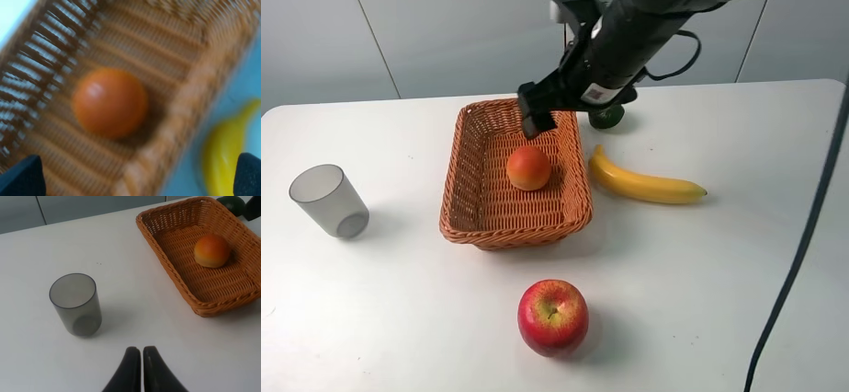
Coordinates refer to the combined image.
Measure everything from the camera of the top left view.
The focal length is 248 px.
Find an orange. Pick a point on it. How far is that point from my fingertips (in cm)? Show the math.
Where the fingertips would meet: pixel (136, 160), depth ≈ 12.0 cm
Orange: pixel (109, 102), depth ≈ 22.0 cm
Ahead = object depth - fingertip depth = 22.0 - 12.0 = 10.0 cm
Right of the fingertips ≈ -2.2 cm
Down from the fingertips ≈ -2.6 cm
Distance = √(ahead² + right² + down²) = √(10.0² + (-2.2)² + (-2.6)²) = 10.6 cm
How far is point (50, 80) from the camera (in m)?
0.274
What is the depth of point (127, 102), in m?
0.224
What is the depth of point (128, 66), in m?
0.269
